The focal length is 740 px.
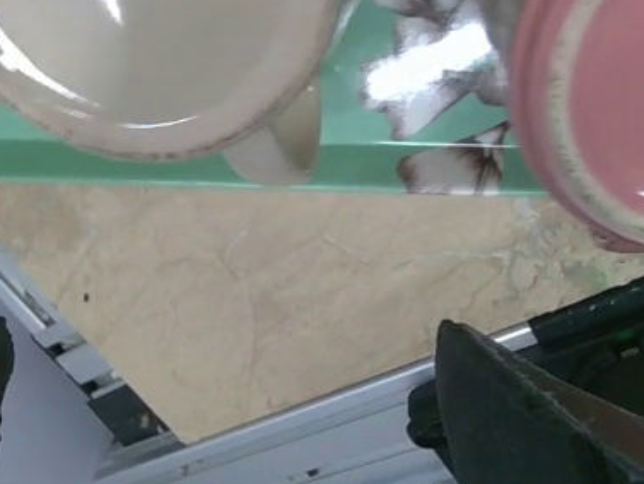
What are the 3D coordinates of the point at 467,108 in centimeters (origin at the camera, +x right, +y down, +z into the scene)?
(5.1, -4.8, 26.6)

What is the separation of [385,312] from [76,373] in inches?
7.41

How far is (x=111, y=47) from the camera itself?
0.389 ft

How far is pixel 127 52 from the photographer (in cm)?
11.9

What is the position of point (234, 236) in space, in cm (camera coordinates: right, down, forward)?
(-3.8, -0.2, 31.6)

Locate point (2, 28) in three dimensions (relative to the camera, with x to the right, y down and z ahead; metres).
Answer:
(-0.054, -0.036, 0.118)

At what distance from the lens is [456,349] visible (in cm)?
13.4

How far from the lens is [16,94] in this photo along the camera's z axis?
0.126m

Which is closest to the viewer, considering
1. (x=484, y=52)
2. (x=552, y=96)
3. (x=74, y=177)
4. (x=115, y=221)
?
(x=552, y=96)

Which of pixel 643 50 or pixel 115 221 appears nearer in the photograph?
pixel 643 50

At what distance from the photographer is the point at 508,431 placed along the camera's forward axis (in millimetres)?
109

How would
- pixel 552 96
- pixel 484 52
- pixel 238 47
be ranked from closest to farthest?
pixel 238 47
pixel 552 96
pixel 484 52

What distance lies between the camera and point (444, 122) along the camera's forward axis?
270 mm

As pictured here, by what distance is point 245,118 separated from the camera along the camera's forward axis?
125 mm

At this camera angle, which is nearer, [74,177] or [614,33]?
[614,33]

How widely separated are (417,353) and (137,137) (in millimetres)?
234

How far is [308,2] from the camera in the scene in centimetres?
11.3

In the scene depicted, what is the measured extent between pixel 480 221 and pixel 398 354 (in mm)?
79

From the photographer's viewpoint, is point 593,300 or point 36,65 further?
point 593,300

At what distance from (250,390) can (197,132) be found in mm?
258

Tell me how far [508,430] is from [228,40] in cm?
7.3

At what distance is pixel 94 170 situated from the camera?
29.4cm
